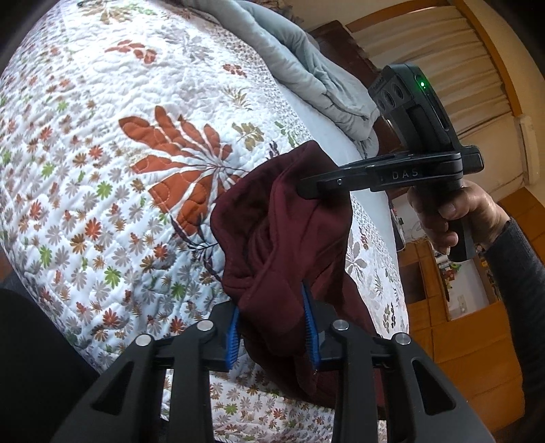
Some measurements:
What depth does the camera see point (166,359) at? Answer in millimeters. Answer in JSON.
Answer: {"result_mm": 60}
What's the as-the-crow-flies distance from point (358,264) to point (166,359)? Answer in millimeters. Answer in JSON.
Answer: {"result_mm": 497}
What's the spatial distance between point (398,227) and point (195,366)? Answer in millimeters. Answer in JSON.
Answer: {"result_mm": 2260}
How far is point (358,264) from where the picture was taken? Answer in millimeters. Answer in JSON.
Answer: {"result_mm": 487}
Give the 3D distance separating point (206,307) and point (130,193). Answer in millimeters. Answer in JSON.
Answer: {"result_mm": 114}
Is point (195,366) or is point (389,259) the farther one from the camera? Answer in JSON.
Answer: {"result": "point (389,259)"}
What's the distance to point (206,307) from the camera position? Answer in millimeters. Answer in JSON.
Answer: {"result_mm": 165}
